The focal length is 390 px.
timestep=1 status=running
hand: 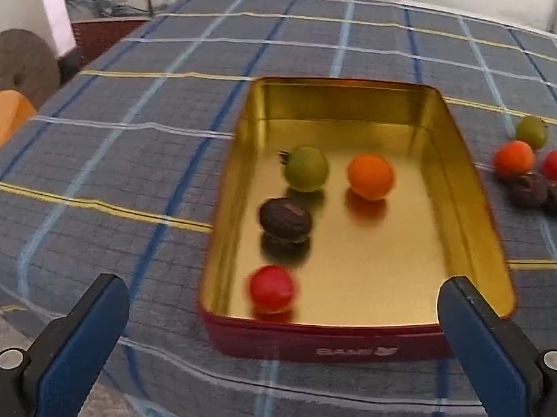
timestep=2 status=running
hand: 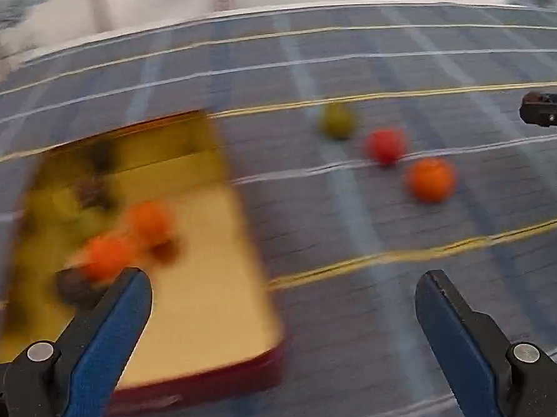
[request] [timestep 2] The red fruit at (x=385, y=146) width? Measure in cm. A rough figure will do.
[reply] 4 cm
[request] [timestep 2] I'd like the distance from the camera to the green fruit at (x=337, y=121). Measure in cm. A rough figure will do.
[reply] 36 cm
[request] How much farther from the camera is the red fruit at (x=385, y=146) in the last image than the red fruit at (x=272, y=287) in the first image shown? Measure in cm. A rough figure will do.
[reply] 11 cm
